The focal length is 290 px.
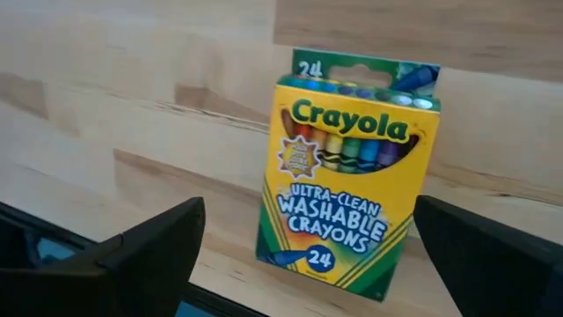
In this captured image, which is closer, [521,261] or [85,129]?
[521,261]

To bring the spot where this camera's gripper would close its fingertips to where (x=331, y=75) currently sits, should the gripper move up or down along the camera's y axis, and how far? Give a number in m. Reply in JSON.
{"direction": "up", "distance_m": 0.064}

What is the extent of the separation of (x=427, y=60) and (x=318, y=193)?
0.271ft

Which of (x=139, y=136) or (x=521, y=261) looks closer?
(x=521, y=261)

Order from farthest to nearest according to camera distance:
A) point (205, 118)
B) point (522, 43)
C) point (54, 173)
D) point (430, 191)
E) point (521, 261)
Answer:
point (54, 173) > point (205, 118) > point (430, 191) > point (522, 43) > point (521, 261)

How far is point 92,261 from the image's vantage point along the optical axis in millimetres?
61

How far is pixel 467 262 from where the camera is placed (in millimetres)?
81

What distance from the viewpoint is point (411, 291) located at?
172mm

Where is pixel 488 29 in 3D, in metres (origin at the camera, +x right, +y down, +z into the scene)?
(0.090, -0.058, 0.126)

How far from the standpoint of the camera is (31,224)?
0.286 meters

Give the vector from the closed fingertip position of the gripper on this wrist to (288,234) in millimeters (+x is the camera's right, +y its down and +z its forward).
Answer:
(-10, 21, 43)

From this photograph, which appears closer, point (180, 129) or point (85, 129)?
point (180, 129)

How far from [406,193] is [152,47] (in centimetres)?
17.4

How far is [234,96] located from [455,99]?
119 mm

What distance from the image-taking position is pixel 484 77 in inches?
5.19

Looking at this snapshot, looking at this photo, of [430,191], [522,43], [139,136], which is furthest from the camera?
[139,136]

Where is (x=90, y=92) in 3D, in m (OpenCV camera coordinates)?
(-0.147, -0.051, 0.214)

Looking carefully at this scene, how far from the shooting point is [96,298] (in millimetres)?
54

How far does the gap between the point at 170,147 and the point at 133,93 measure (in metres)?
0.045

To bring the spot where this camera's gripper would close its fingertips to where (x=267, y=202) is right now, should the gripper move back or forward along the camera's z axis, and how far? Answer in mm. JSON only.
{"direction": "forward", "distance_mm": 42}

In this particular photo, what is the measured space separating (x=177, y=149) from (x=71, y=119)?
104mm

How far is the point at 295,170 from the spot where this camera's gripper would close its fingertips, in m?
0.035

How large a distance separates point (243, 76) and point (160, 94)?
6.4cm

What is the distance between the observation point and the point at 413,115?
0.119m

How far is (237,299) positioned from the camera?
0.724 ft

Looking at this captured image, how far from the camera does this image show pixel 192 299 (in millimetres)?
234

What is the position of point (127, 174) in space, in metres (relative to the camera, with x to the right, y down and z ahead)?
(-0.125, 0.011, 0.223)
